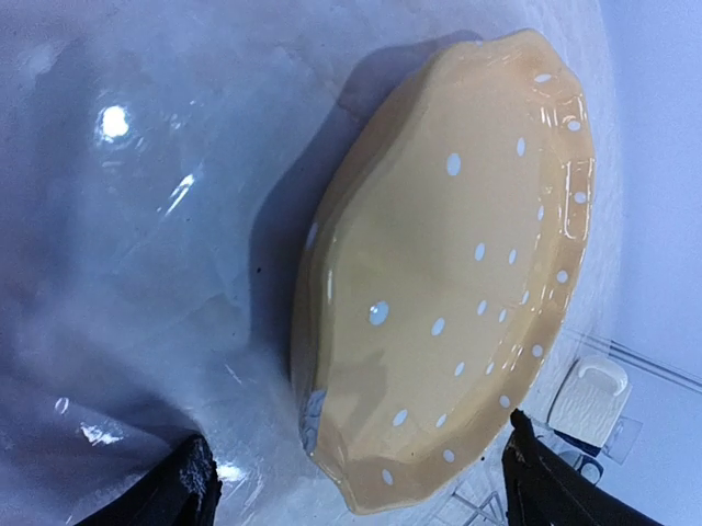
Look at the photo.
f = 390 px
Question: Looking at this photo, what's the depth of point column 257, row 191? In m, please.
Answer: 0.087 meters

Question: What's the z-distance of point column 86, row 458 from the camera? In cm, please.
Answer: 7.3 centimeters

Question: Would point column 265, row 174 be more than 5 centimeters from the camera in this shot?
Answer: yes

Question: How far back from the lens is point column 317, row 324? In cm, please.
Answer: 7.7 centimeters

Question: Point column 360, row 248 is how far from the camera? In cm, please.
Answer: 9.9 centimeters

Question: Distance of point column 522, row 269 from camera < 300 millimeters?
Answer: yes

